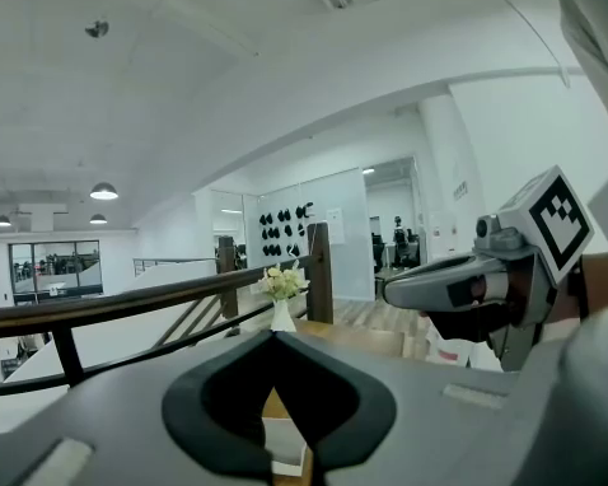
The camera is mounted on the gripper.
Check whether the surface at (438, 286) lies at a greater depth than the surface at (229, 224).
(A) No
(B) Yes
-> (A) No
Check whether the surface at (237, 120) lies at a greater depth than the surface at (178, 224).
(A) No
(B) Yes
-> (A) No
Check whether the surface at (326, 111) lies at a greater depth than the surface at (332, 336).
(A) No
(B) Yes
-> (B) Yes
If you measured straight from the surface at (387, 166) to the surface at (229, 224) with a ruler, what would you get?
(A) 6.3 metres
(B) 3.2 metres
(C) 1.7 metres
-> (B) 3.2 metres
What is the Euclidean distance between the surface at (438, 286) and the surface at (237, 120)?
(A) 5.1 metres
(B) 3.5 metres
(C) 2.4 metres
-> (C) 2.4 metres
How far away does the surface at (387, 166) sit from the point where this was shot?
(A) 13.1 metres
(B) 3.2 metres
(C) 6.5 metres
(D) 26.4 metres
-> (B) 3.2 metres
